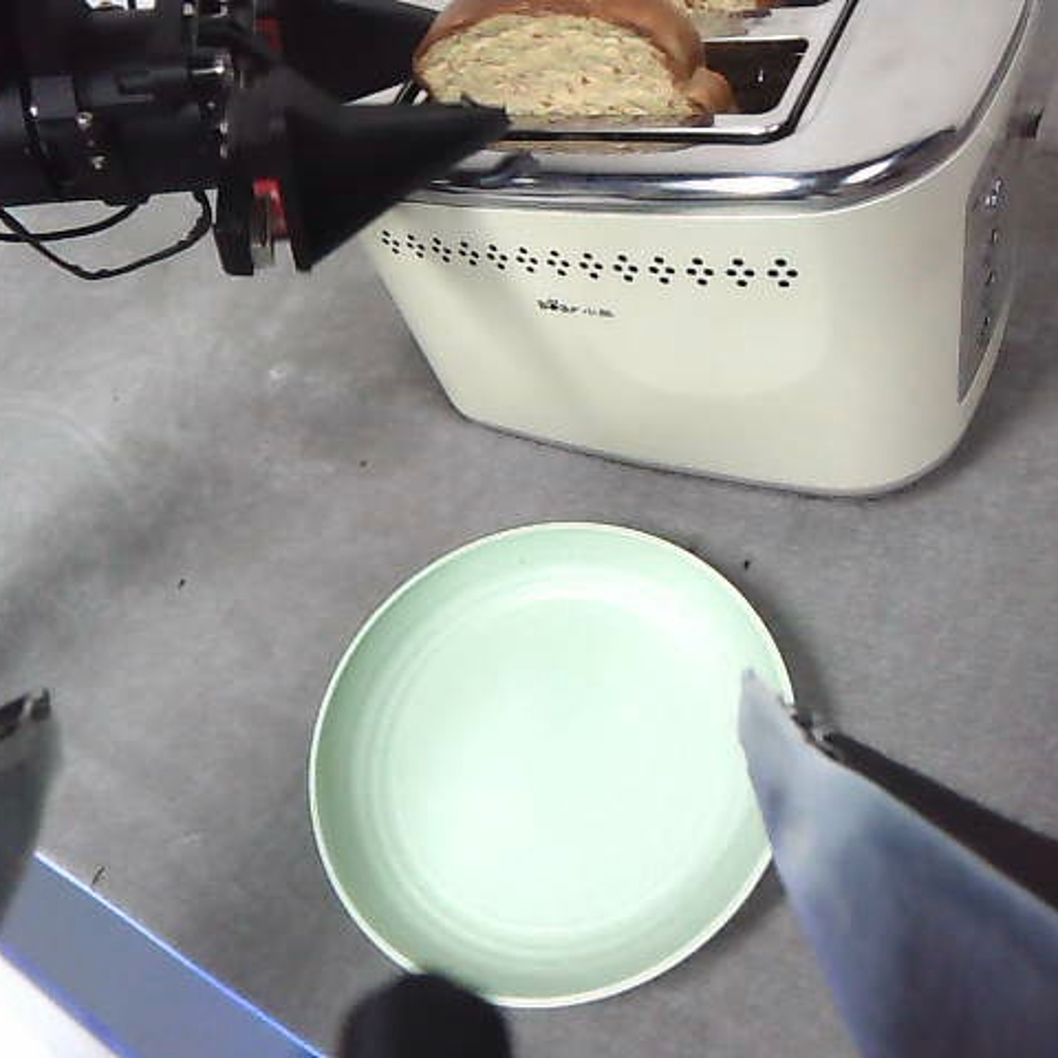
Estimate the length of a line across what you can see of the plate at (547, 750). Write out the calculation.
Physical size ≈ 20.0 cm
Edge pixels: (513, 1005), (574, 524)
Size in pixels = √((574 - 513)² + (1005 - 524)²) = 485 px
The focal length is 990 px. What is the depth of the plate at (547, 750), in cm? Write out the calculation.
Depth = focal length · physical size / size in pixels = 990 · 20.0 / 485 = 40.8 cm
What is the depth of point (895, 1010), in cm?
10.1
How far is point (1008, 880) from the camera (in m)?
0.086
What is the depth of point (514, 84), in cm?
35.2
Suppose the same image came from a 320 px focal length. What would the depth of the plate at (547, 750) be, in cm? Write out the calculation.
Depth = focal length · physical size / size in pixels = 320 · 20.0 / 485 = 13.2 cm
